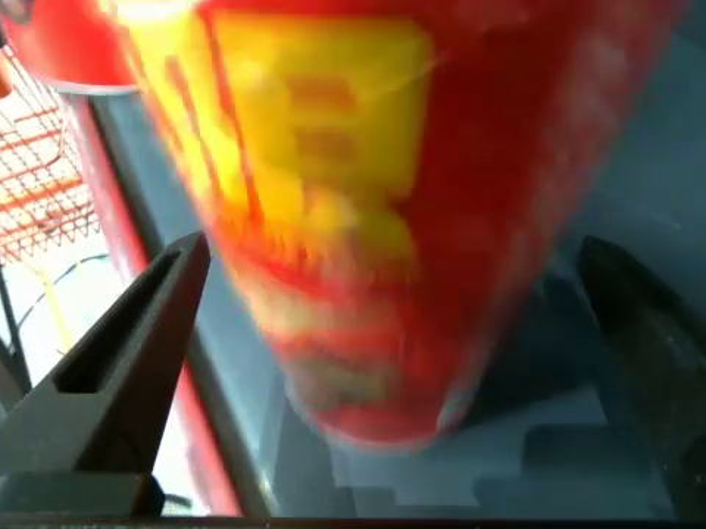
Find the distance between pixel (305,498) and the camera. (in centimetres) Around 14.7cm.
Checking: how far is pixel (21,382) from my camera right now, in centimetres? Around 33.5cm.
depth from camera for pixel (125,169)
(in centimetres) Around 22.9cm.
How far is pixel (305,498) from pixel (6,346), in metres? Around 0.299m.
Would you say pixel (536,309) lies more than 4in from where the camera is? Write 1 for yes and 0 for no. 1
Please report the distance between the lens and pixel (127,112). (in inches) Around 9.9in.
